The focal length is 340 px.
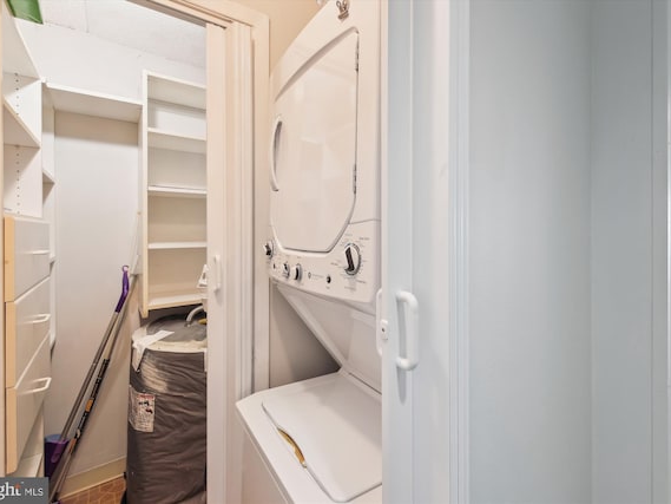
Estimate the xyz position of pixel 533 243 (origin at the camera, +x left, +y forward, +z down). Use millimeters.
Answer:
(-429, 724, -18)

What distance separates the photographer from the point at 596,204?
893mm

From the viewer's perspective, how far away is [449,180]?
1.79 ft

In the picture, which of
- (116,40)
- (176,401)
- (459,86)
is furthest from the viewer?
(116,40)

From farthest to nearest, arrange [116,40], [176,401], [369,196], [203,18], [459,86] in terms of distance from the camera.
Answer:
1. [116,40]
2. [176,401]
3. [203,18]
4. [369,196]
5. [459,86]

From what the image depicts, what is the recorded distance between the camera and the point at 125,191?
2.39m

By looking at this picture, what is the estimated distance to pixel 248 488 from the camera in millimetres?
1229

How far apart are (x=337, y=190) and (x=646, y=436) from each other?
0.97 m

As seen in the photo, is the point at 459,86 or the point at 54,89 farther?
the point at 54,89

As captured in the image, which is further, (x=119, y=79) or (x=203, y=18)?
(x=119, y=79)

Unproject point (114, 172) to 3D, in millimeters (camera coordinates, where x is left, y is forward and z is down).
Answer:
(1497, 2351, -537)

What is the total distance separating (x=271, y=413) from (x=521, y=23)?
1260 millimetres

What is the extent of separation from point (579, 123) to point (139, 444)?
7.64 feet

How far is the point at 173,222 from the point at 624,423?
2.58 m

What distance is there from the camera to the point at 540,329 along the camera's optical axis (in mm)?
741

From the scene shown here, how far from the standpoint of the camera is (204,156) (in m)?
2.62

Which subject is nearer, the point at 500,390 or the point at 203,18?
the point at 500,390

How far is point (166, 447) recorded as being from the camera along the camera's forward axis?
1.81 metres

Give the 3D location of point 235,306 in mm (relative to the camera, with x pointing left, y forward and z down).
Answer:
(393, 1348, 213)

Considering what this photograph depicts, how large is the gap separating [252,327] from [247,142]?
730 millimetres

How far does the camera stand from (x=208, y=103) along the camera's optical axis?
138 centimetres

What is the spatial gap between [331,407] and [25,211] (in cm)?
162

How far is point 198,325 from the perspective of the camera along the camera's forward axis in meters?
2.25
